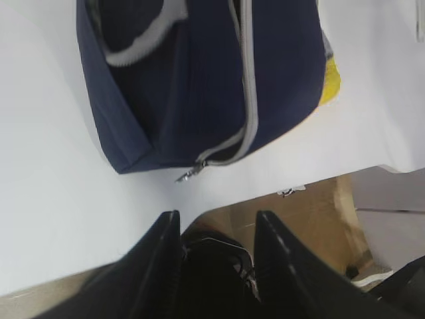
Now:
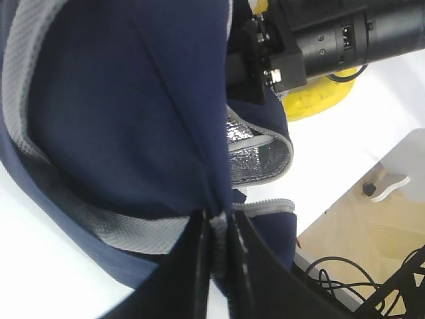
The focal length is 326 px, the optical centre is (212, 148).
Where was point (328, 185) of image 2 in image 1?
[299, 166]
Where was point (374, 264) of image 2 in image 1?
out of view
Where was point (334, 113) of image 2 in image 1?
[322, 114]
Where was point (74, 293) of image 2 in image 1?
[81, 128]
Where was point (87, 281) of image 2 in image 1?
[92, 125]
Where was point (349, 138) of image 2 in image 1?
[329, 139]
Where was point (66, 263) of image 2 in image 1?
[84, 106]
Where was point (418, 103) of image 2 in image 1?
[400, 142]
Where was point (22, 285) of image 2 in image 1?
[50, 104]
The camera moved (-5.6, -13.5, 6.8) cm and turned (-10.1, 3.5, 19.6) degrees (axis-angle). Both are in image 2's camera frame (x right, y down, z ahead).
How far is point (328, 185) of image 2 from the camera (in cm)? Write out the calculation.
In image 1: (299, 166)
Lens distortion: small
With the camera's turn undone = (299, 166) rotated by (10.1, -3.5, -19.6) degrees = (271, 83)
Disparity in y = 83 - 185 = -102 px
Pixels from centre = 83 - 148 = -65 px
Depth = (focal length · move down - pixels from centre · move ahead) / disparity = (326 · (-13.5) - (-65) · 6.8) / (-102) = (-4401 - (-442)) / (-102) = -3959 / (-102) = 38.8 cm
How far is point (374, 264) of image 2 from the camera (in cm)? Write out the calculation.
In image 1: out of view, so can't triangulate
Depth by eye ≈ 151.7 cm
